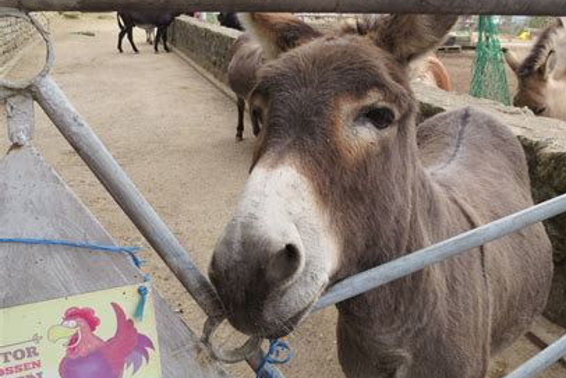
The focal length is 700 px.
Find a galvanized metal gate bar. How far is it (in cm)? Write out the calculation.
Position in the image: (126, 194)
Edge pixels: (36, 80), (223, 317)
Span in pixels = √((223 - 36)² + (317 - 80)²) = 302 px
Actual span ≈ 39.7 cm
Distance from the camera = focal length · actual span / span in pixels = 700 · 39.7 / 302 = 92.0 cm
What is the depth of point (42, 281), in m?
0.901
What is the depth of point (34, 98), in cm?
88.0
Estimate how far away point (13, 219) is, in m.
0.896
